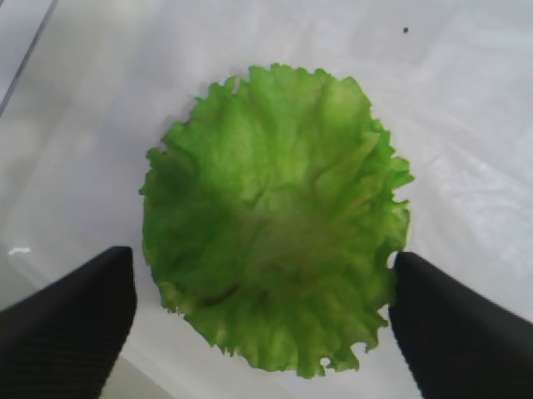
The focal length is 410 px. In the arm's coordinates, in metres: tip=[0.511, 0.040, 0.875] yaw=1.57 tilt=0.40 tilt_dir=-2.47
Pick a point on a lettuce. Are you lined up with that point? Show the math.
Lettuce: pixel (275, 222)
Spot straight below the gripper: (291, 244)
Error right in the image ≈ -0.006 m
Error up in the image ≈ 0.008 m
Image right, in the arm's axes = (cos(yaw), sin(yaw)) = (cos(1.57), sin(1.57)) = (0.001, 1.000)
Image up, in the arm's axes = (-sin(yaw), cos(yaw)) = (-1.000, 0.001)
Move = error right · image right + error up · image up = -0.006 · (0.001, 1.000) + 0.008 · (-1.000, 0.001) = (-0.008, -0.006) m
New position = tip + move = (0.511, 0.040) + (-0.008, -0.006) = (0.503, 0.034) m
Length of the move = √((-0.008)² + (-0.006)²) = 0.010 m
Lined up (within 0.02 m)? 0.010 < 0.02, so yes
